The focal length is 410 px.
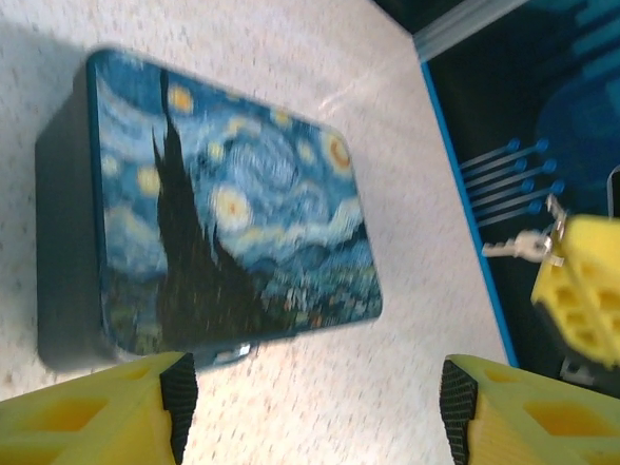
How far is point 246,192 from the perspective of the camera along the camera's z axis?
0.20 metres

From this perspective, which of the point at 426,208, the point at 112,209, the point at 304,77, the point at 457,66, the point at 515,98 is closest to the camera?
the point at 112,209

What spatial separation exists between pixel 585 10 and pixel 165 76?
2.369ft

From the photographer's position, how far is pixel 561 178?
0.63 meters

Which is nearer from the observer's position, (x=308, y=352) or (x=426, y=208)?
(x=308, y=352)

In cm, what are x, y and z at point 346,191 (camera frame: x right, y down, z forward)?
(2.4, -2.7, 26.6)

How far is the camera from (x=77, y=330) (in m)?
0.15

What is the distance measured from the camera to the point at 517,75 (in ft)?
2.26

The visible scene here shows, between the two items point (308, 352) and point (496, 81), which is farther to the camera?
point (496, 81)

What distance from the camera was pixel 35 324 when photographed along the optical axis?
0.18 meters

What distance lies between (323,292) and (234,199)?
0.07 m

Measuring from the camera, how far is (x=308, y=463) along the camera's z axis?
0.27m

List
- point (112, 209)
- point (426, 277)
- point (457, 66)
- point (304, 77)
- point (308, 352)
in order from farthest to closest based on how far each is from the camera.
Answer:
point (457, 66) → point (426, 277) → point (304, 77) → point (308, 352) → point (112, 209)

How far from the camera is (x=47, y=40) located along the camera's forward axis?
0.23 m

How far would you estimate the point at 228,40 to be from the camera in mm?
346

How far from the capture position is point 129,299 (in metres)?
0.14

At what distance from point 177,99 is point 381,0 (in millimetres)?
626

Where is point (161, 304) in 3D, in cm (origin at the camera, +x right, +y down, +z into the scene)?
(-5.3, 2.6, 14.8)

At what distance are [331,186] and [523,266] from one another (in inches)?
20.85

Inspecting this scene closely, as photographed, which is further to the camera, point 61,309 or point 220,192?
point 220,192

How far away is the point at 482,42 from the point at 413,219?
438mm

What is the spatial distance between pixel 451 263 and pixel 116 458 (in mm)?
543

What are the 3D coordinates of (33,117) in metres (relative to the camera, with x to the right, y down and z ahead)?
(-0.142, -0.059, 0.208)
